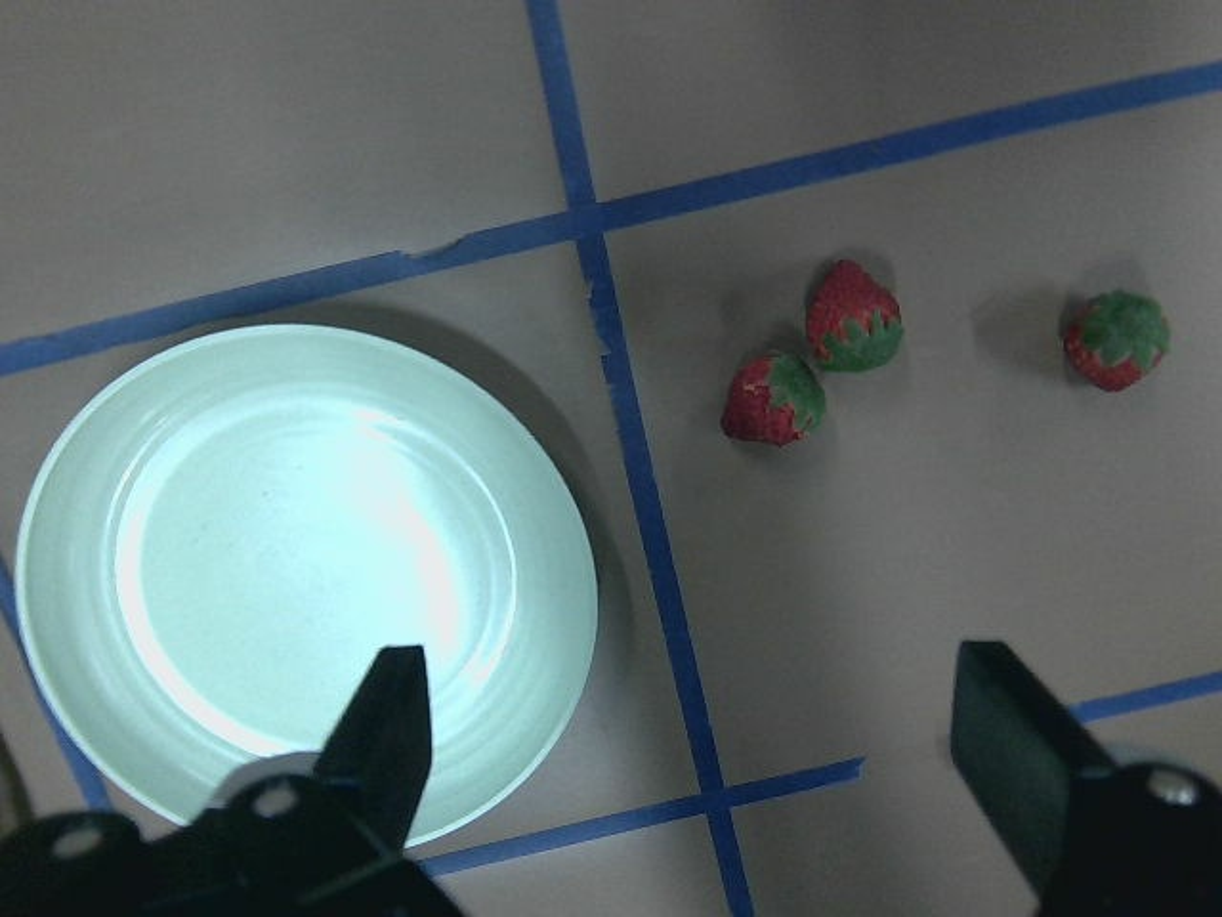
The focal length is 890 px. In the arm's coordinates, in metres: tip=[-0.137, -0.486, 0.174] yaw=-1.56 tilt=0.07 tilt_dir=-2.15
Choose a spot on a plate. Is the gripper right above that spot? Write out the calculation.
Plate: at (281, 501)
Where the gripper would land: (641, 448)
Error right in the picture ≈ -0.127 m
Error up in the picture ≈ -0.013 m
Picture right, in the arm's axes = (cos(yaw), sin(yaw)) = (cos(-1.56), sin(-1.56)) = (0.011, -1.000)
Picture up, in the arm's axes = (-sin(yaw), cos(yaw)) = (1.000, 0.011)
Move = error right × picture right + error up × picture up = -0.127 × (0.011, -1.000) + (-0.013) × (1.000, 0.011) = (-0.014, 0.127) m
New position = tip + move = (-0.137, -0.486) + (-0.014, 0.127) = (-0.151, -0.359) m
Distance to move = √((-0.014)² + 0.127²) = 0.128 m
Lined up (within 0.02 m)? 0.128 ≥ 0.02, so no
